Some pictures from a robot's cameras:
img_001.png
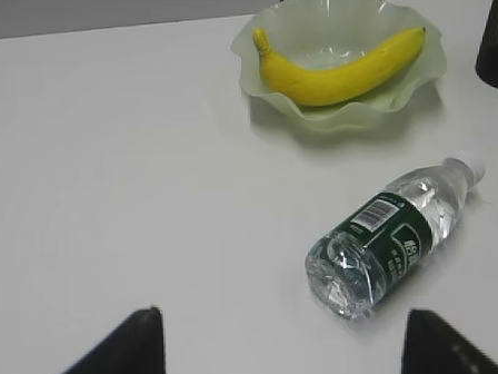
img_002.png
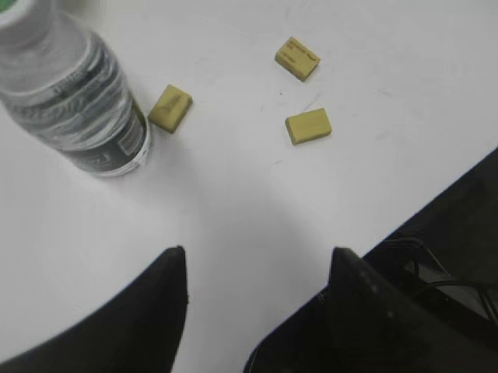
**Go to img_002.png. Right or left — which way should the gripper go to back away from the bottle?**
right

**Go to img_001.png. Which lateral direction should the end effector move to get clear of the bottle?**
left

